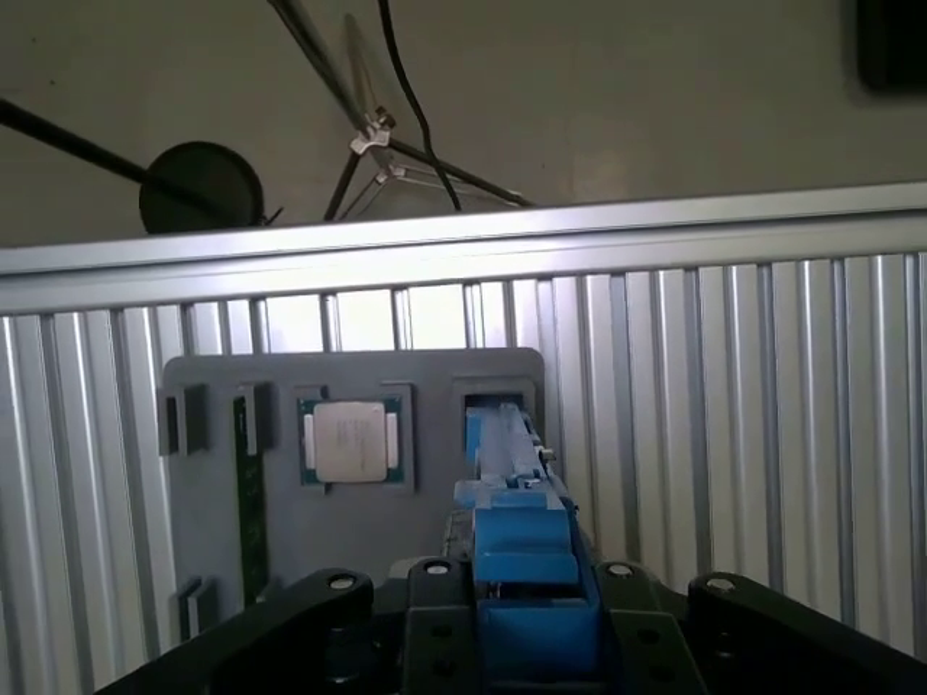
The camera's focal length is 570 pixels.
Determine whether the square silver processor chip is wider than 100 millimeters. no
